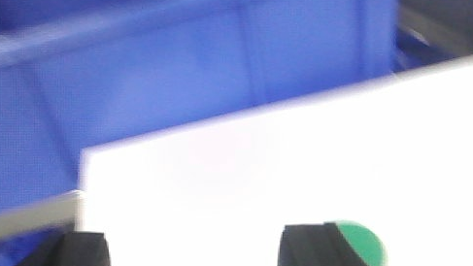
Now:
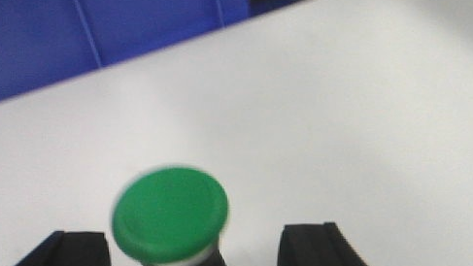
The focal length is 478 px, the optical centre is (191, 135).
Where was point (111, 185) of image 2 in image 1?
[274, 208]
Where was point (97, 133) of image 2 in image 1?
[261, 163]
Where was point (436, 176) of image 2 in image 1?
out of view
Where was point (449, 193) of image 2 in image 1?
out of view
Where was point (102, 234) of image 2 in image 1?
on the gripper
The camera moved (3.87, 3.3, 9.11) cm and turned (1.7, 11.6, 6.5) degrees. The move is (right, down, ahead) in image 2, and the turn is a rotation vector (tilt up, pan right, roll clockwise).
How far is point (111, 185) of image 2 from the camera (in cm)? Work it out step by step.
In image 1: (274, 208)
Lens distortion: small
Without the rotation = (274, 208) rotated by (-1.7, -11.6, -6.5) degrees = (185, 217)
Parallax in x = 185 - 111 = 74 px
Pixels from centre = 185 - 191 = -6 px
Depth = (focal length × move right - pixels from centre × move ahead) / parallax = (478 × 3.87 - (-6) × 9.11) / 74 = (1849.86 - (-54.66)) / 74 = 1904.52 / 74 = 25.7 cm
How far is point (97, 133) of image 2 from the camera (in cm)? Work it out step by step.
In image 1: (261, 163)
Lens distortion: small
Without the rotation = (261, 163) rotated by (-1.7, -11.6, -6.5) degrees = (167, 174)
Parallax in x = 167 - 97 = 70 px
Pixels from centre = 167 - 191 = -24 px
Depth = (focal length × move right - pixels from centre × move ahead) / parallax = (478 × 3.87 - (-24) × 9.11) / 70 = (1849.86 - (-218.64)) / 70 = 2068.5 / 70 = 29.6 cm
